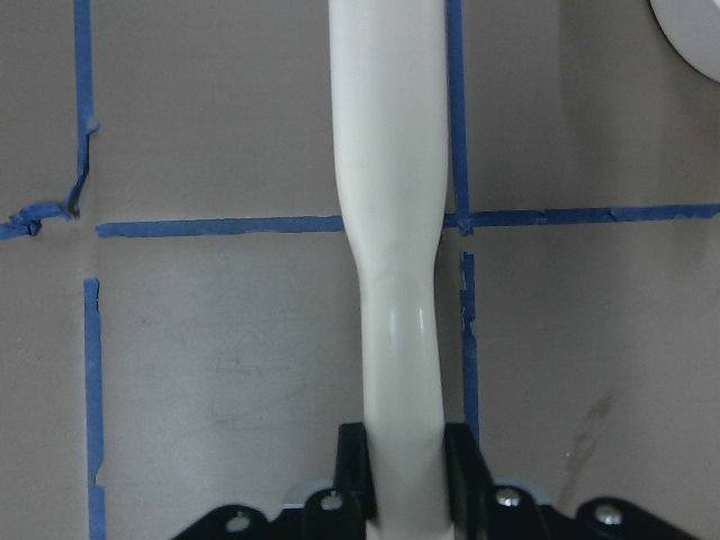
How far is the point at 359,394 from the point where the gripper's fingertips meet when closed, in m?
0.185

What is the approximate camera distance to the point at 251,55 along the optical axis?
338mm

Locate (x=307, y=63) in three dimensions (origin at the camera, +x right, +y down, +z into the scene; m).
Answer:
(-0.036, -0.136, 0.341)

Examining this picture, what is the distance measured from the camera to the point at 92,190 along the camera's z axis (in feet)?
1.078

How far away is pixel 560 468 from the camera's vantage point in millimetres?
353

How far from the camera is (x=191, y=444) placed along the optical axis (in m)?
0.333

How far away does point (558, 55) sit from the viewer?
1.166 feet

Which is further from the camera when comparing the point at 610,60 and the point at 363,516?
the point at 610,60

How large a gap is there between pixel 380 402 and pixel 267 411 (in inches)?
7.97

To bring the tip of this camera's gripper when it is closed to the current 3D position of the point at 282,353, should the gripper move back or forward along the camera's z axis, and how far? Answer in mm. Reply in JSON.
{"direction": "forward", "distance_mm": 178}

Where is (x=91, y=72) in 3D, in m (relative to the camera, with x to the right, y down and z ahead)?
(-0.172, -0.126, 0.329)

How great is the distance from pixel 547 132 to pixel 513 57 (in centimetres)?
5.5

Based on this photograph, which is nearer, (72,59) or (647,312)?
(72,59)

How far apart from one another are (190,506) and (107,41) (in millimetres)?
301

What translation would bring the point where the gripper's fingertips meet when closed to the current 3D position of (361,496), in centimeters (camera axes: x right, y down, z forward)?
(-1.3, -0.5, -3.7)

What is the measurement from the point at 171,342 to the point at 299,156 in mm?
145

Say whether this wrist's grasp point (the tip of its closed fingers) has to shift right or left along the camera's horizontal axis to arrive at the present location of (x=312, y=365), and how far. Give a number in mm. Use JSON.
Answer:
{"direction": "left", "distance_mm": 46}

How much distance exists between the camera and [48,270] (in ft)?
1.070

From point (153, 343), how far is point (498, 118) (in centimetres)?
27.0

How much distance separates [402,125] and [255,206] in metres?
0.193

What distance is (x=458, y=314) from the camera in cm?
34.8

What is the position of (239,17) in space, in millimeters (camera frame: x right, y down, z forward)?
(-80, -165, 337)

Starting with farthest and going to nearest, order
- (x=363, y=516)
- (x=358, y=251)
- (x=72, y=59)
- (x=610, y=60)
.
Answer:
1. (x=610, y=60)
2. (x=72, y=59)
3. (x=358, y=251)
4. (x=363, y=516)

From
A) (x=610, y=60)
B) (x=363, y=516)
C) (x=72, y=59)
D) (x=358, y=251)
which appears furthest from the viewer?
(x=610, y=60)

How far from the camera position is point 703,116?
364 mm

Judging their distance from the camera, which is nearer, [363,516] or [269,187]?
[363,516]

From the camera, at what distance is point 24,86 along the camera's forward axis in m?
0.325
